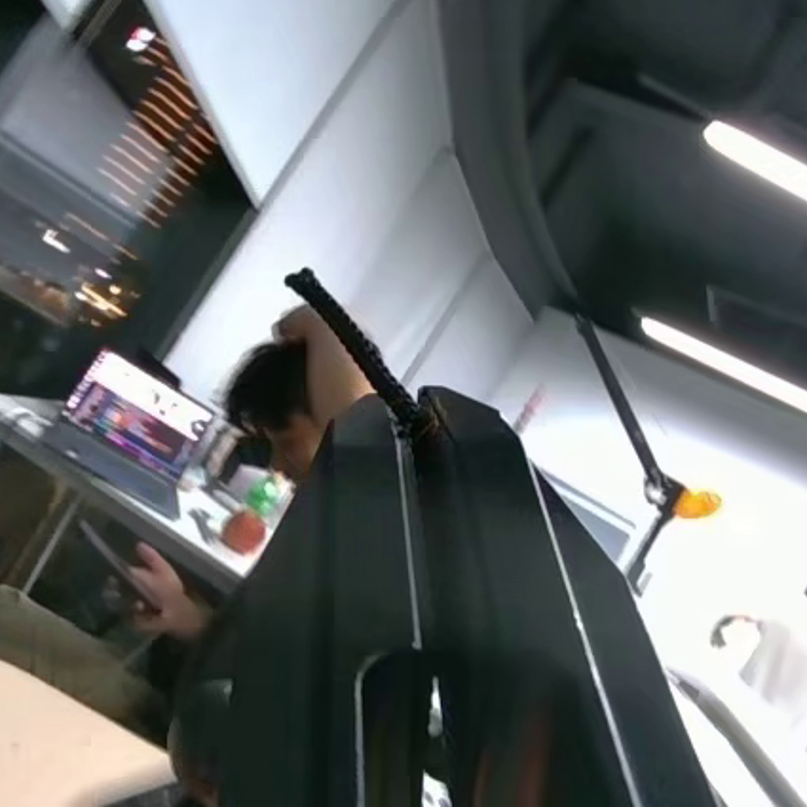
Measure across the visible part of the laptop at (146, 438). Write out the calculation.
True size ≈ 28.1 cm
Edge pixels: (71, 393), (188, 463)
Apparent size = √((188 − 71)² + (463 − 393)²) = 136 px
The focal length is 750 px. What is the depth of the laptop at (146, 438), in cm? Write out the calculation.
Distance = focal length × true size ÷ apparent size = 750 × 28.1 ÷ 136 = 155.0 cm
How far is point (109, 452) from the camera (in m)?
1.513
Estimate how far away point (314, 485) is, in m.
0.076
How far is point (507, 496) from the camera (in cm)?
7.2
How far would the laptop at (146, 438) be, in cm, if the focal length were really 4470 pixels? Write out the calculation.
Distance = focal length × true size ÷ apparent size = 4470 × 28.1 ÷ 136 = 923.6 cm
